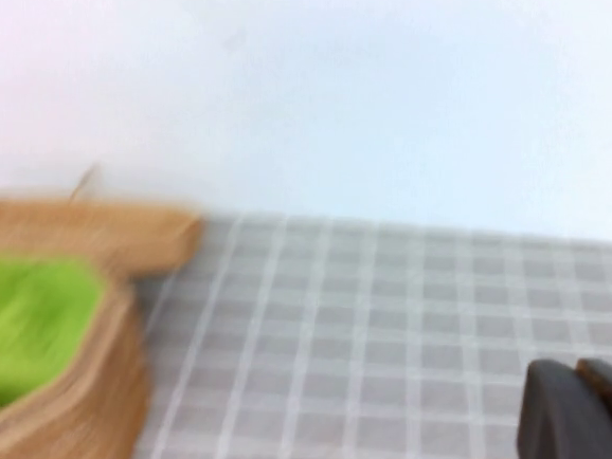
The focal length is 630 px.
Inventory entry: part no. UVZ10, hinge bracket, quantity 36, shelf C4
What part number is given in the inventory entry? UVZ10
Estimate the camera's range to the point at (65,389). 0.412 m
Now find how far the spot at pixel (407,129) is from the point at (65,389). 0.422 m
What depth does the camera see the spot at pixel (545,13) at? 0.585 m
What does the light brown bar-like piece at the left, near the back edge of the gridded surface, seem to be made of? Possibly wood or cardboard
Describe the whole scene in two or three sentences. A grey surface crossed by pale grid lines stretches back to a plain, pale bluish-white background. At the left is a brown, rounded object with bright green inside it, and a light brown bar-like piece lies behind it. A dark shape, probably part of the gripper, pokes in at the lower right, and the image is out of focus.
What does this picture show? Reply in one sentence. It is a blurry view of a grey surface with a pale grid pattern, with a brown object with a bright green interior at the left and a pale wall behind.
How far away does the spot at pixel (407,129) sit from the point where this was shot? 0.671 m
